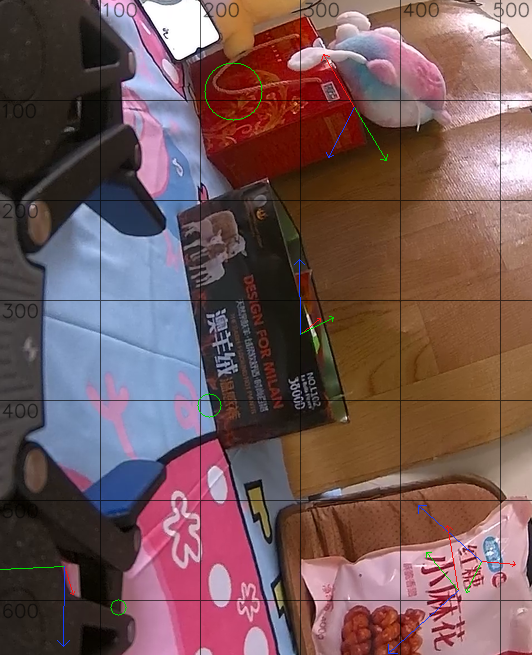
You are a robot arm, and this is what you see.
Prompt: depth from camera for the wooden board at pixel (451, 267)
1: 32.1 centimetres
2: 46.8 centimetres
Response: 2

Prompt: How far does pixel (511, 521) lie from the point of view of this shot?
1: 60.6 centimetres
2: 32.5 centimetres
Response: 2

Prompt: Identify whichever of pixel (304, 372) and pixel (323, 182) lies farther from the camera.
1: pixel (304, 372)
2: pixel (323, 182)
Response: 2

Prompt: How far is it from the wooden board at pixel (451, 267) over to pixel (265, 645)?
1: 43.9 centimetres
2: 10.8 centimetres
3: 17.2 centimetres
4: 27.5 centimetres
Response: 1

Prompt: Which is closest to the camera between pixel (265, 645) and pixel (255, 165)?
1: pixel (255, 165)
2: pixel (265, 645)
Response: 2

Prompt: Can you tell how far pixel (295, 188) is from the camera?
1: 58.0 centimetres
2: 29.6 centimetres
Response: 1

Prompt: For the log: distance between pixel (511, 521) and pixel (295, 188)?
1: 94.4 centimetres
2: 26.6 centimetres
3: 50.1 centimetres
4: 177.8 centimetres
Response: 3

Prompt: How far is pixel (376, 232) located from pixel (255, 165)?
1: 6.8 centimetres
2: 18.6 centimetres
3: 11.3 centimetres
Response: 2

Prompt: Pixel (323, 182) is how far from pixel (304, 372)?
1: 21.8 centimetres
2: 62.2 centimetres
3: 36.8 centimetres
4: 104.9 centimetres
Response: 3

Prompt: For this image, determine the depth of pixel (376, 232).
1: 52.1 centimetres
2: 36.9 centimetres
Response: 1

